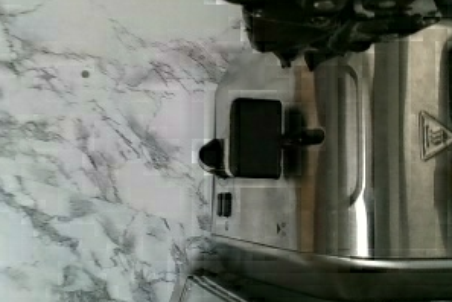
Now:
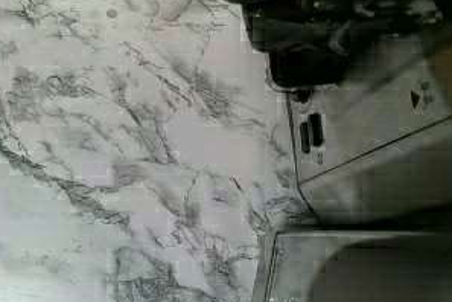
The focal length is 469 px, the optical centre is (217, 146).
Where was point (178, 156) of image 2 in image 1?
[124, 197]
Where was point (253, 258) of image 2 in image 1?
[170, 281]
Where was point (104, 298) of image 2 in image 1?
out of view
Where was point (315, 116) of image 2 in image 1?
[228, 195]
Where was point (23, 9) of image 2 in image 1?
[11, 61]
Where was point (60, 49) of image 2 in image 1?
[38, 99]
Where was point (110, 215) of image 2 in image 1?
[63, 240]
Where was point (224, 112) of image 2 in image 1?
[164, 165]
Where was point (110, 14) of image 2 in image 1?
[83, 74]
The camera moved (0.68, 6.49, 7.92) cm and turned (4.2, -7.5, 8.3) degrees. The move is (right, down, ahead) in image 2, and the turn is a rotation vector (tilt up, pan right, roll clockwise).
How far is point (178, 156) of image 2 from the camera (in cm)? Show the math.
Same point in image 1: (124, 197)
Lens distortion: small
With the camera's turn undone = (124, 197) rotated by (-4.2, 7.5, -8.3) degrees = (196, 239)
Disparity in y = 239 - 156 = 83 px
Pixels from centre = 239 - 146 = 93 px
Depth = (focal length * move down - pixels from centre * move ahead) / disparity = (469 * 6.49 - 93 * 7.92) / 83 = (3043.81 - 736.56) / 83 = 2307.25 / 83 = 27.8 cm
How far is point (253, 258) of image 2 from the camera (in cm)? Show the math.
Same point in image 1: (170, 281)
Lens distortion: small
With the camera's turn undone = (170, 281) rotated by (-4.2, 7.5, -8.3) degrees = (254, 320)
Disparity in y = 320 - 258 = 62 px
Pixels from centre = 320 - 146 = 174 px
Depth = (focal length * move down - pixels from centre * move ahead) / disparity = (469 * 6.49 - 174 * 7.92) / 62 = (3043.81 - 1378.08) / 62 = 1665.73 / 62 = 26.9 cm
